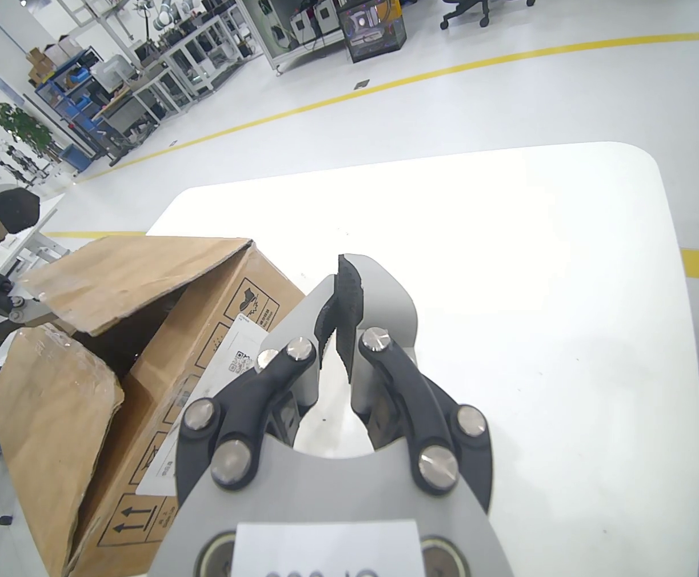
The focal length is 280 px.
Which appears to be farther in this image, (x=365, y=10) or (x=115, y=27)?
(x=115, y=27)

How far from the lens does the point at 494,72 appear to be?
1.520 meters

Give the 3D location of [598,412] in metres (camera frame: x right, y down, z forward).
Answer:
(0.190, 0.095, 0.204)

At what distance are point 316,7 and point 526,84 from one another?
2.323 m

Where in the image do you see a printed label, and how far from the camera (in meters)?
(237,351), 0.212 meters

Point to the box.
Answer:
(146, 329)

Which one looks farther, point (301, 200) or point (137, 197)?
point (137, 197)

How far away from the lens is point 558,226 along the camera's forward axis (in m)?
0.287

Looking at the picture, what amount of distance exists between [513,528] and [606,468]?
0.079 meters

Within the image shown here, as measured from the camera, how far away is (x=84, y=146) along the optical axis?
4.153 metres

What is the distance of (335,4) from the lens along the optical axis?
233.9 centimetres

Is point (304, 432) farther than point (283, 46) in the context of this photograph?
No

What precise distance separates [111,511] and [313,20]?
12.021 ft

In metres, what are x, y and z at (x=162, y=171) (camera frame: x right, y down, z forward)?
(-2.077, -1.281, 2.845)

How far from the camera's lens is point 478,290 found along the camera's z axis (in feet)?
0.948

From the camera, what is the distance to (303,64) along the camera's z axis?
288.2 cm

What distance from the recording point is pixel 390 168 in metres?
0.445

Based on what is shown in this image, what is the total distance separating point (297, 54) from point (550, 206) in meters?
3.551

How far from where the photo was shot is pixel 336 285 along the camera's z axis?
0.121 metres
